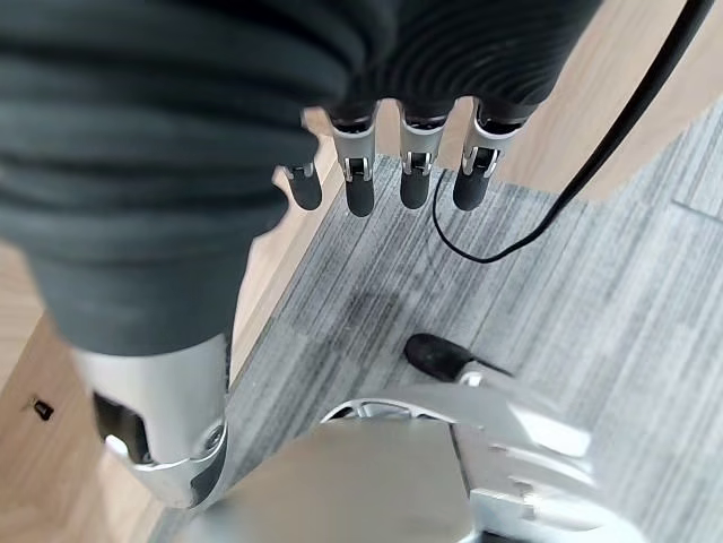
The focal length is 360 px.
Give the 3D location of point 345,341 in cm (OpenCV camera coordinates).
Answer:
(-0.2, 9.7, 61.8)

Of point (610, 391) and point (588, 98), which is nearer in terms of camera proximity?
point (588, 98)

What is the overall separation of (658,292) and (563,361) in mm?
183

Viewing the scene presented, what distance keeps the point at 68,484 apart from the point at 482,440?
26.53 inches

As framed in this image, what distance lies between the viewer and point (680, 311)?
55.2 centimetres

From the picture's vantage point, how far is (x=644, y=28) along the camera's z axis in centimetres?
29.9

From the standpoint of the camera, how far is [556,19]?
64 millimetres

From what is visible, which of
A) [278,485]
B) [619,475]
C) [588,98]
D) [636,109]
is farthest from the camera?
[619,475]

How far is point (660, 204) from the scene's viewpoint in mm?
581

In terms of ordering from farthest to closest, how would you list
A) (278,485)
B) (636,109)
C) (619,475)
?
1. (619,475)
2. (636,109)
3. (278,485)

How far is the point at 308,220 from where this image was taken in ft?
2.01

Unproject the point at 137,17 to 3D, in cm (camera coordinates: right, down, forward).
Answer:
(-2.5, -3.2, 4.2)

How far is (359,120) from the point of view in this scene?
0.13 meters

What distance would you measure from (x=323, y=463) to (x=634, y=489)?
0.62 meters

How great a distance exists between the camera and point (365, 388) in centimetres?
59.9

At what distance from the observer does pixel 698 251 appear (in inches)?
22.10

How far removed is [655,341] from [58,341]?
0.96 m

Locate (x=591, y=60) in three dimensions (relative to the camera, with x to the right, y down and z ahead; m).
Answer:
(0.236, -0.216, 0.344)

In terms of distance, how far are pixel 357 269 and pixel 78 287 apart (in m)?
0.58

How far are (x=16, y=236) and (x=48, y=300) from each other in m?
0.01

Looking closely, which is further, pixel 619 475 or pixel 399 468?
pixel 619 475

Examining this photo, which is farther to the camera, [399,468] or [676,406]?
[676,406]

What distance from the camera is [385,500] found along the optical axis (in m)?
0.12
